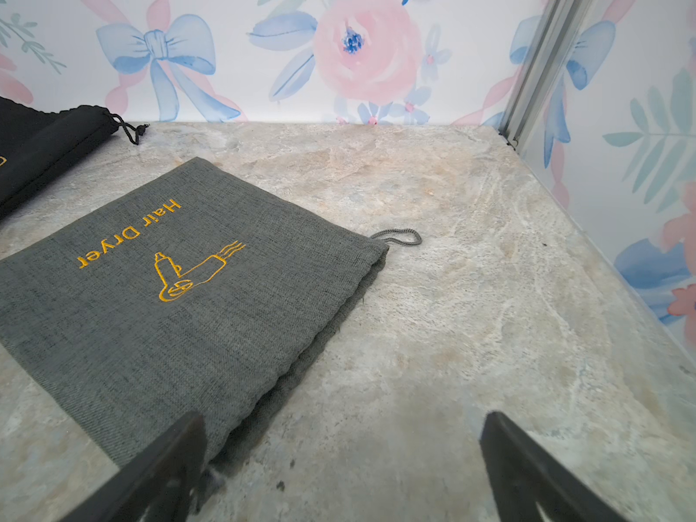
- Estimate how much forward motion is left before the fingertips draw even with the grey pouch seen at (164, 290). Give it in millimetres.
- 131 mm.
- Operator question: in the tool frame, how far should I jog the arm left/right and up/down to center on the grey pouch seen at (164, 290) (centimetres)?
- 14.4 cm to the left and 3.3 cm down.
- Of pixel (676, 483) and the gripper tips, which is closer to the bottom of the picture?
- Pixel (676, 483).
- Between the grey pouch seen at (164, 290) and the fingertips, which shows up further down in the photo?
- The fingertips.
